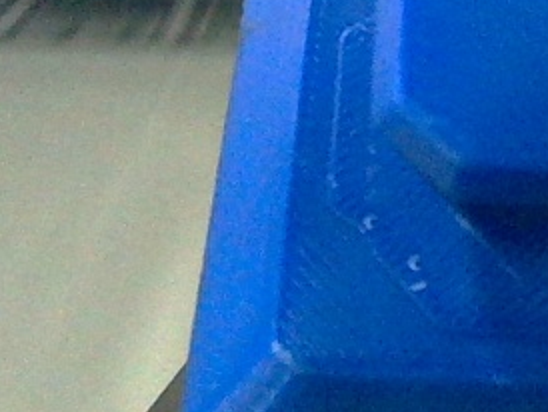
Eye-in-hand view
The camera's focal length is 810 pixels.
Q1. At what distance from the camera does the surface at (429, 255) appear?
A1. 60 mm

Q2. Quick one: depth of the surface at (257, 143)?
A2. 65 mm

Q3. Range to the surface at (365, 173)?
A3. 62 mm

Q4. Depth of the surface at (269, 1) from the viewer?
A4. 70 mm

Q5. What depth does the camera see the surface at (265, 119) at?
A5. 65 mm

Q6. How far away from the viewer does the surface at (291, 219) sit?
A6. 62 mm

